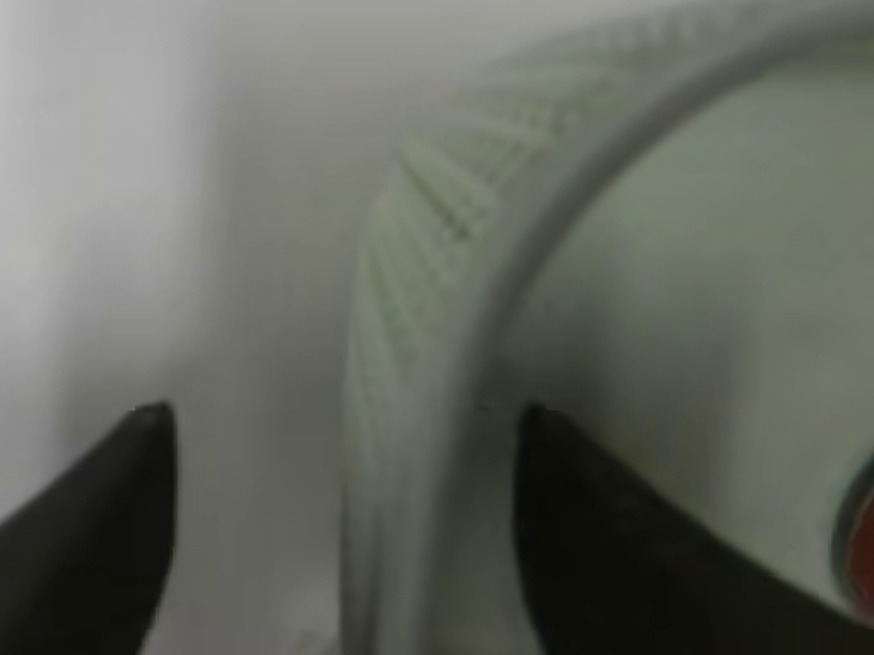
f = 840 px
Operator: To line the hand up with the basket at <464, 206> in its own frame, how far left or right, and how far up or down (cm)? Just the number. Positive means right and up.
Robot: (+1.9, +3.1)
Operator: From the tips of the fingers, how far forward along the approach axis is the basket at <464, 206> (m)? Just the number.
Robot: 0.029
